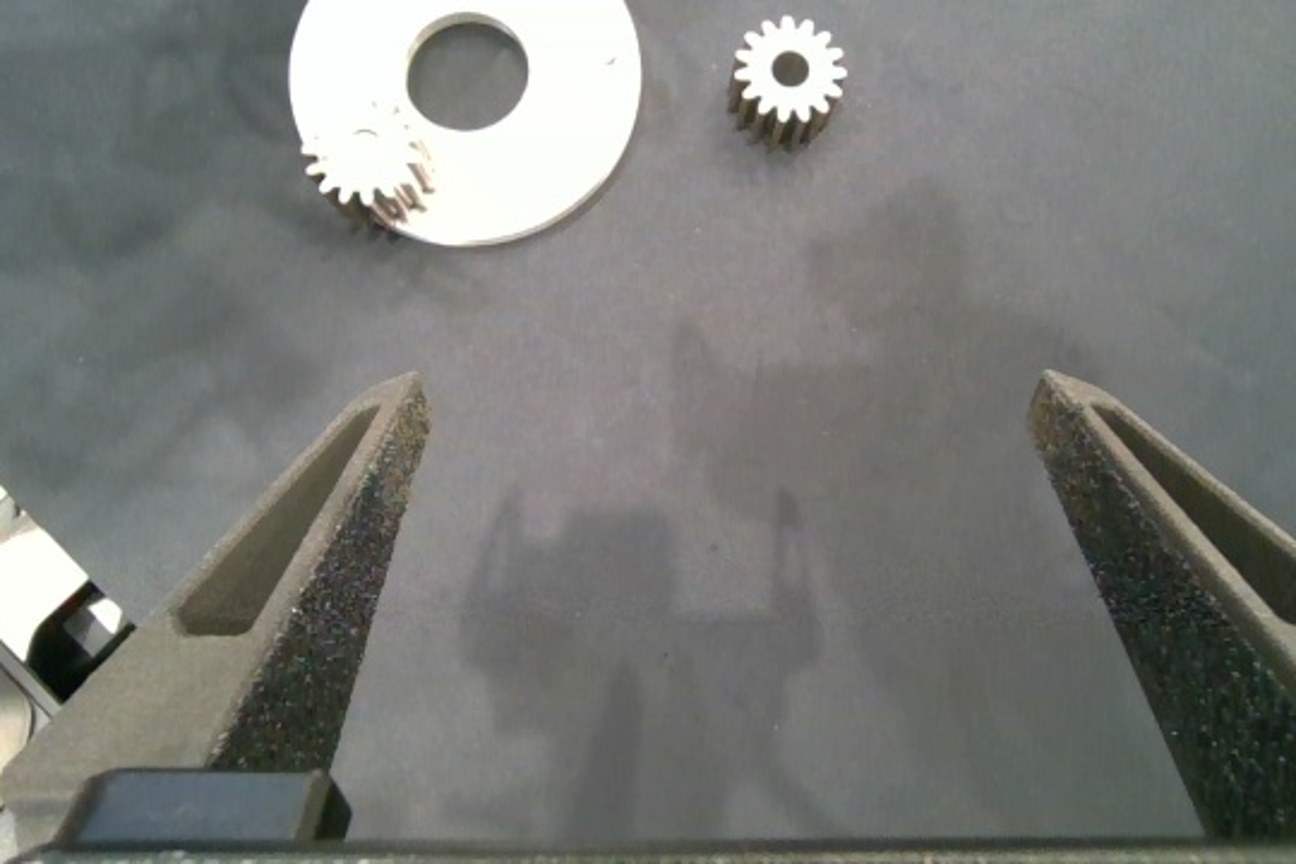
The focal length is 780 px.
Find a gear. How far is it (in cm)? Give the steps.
Position in the image: (786, 75)
Edges: (737, 53), (834, 109)
Span in pixels = √((834 − 737)² + (109 − 53)²) = 112 px
Real span ≈ 4.2 cm
Distance from the camera = focal length × real span / span in pixels = 780 × 4.2 / 112 = 29.2 cm
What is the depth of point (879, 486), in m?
0.30
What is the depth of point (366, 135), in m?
0.27
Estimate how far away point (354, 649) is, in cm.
9.6
